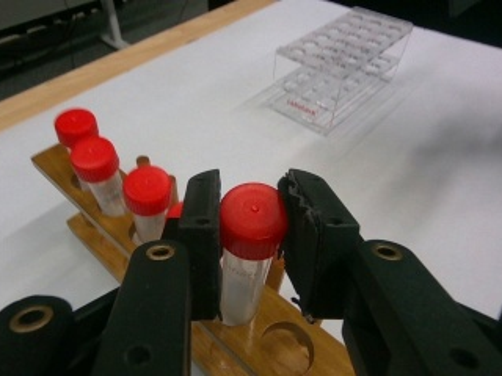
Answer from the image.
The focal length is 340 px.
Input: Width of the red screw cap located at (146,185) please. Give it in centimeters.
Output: 1.9 centimetres
